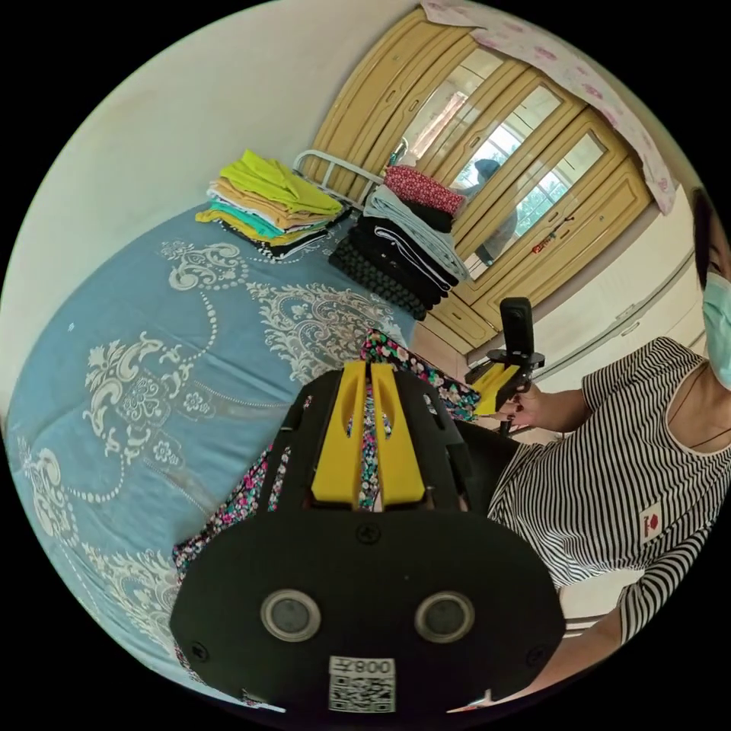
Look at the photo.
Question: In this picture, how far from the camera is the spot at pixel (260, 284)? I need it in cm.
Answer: 72.2 cm.

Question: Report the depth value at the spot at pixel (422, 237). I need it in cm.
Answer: 77.8 cm.

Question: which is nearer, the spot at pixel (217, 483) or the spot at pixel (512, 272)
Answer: The spot at pixel (217, 483).

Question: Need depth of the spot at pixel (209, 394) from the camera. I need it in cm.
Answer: 48.9 cm.

